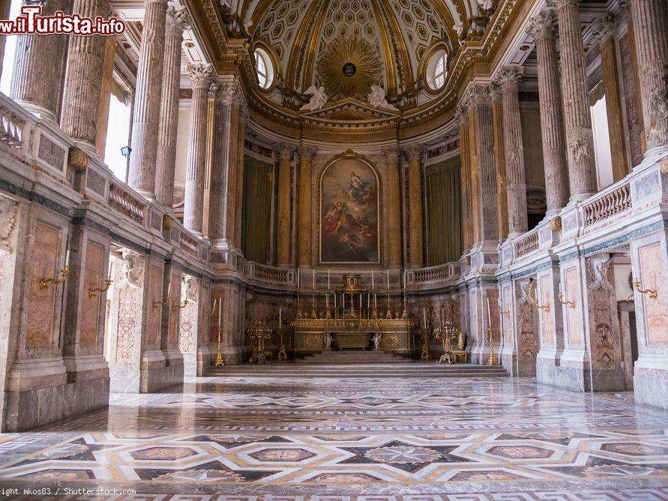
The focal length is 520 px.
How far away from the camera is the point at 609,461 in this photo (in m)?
4.88

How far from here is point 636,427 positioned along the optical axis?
6715 mm

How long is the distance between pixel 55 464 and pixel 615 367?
10808 mm

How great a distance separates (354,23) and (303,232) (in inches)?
413

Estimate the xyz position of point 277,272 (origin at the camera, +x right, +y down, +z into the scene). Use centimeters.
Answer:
(-245, 96, 2260)

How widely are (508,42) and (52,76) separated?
13.7m

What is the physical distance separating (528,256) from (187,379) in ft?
33.2

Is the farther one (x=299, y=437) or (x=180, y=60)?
(x=180, y=60)

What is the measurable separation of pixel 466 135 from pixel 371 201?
602 cm

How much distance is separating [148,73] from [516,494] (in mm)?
12182

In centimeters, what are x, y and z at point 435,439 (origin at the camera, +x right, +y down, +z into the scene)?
(119, 222, 605)

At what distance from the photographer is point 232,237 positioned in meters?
18.7

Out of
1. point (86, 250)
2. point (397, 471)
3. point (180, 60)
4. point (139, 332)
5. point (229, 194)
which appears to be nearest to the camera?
point (397, 471)

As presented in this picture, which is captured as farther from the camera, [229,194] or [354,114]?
[354,114]

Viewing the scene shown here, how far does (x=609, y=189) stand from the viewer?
10530 mm

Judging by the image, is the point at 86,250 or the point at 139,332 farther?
the point at 139,332

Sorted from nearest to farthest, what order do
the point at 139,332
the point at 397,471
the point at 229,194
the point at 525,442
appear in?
the point at 397,471 → the point at 525,442 → the point at 139,332 → the point at 229,194

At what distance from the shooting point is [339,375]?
1517 centimetres

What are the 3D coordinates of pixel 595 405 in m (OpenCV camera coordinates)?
(4.52, 2.68, 8.83)

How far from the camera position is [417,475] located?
14.8 ft

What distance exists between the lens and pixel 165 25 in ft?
44.9

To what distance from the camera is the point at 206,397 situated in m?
10.2

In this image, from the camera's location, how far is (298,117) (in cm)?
2436
